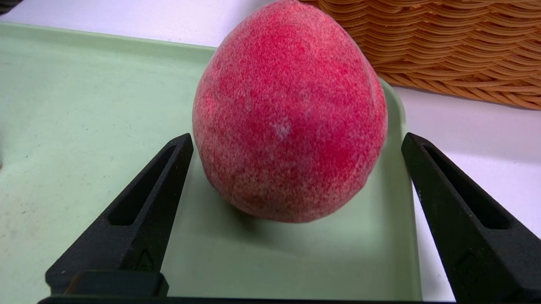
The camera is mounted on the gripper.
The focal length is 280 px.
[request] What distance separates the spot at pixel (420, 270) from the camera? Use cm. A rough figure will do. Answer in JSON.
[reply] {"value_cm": 11}
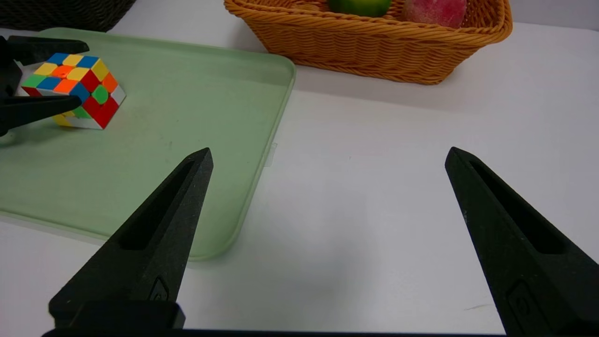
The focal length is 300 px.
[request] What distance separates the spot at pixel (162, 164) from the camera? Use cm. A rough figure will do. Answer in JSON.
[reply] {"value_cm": 31}
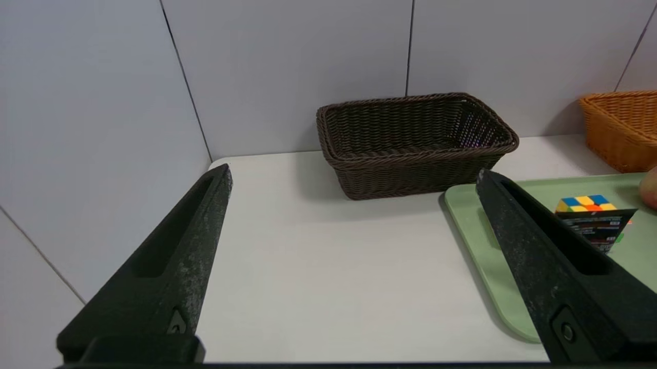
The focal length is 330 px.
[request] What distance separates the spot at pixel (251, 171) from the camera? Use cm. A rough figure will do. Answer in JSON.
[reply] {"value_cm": 65}
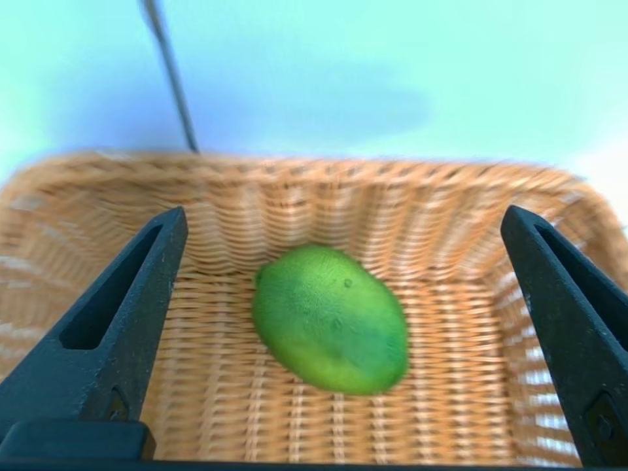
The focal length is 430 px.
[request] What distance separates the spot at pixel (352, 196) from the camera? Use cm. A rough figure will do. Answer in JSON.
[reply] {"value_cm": 21}
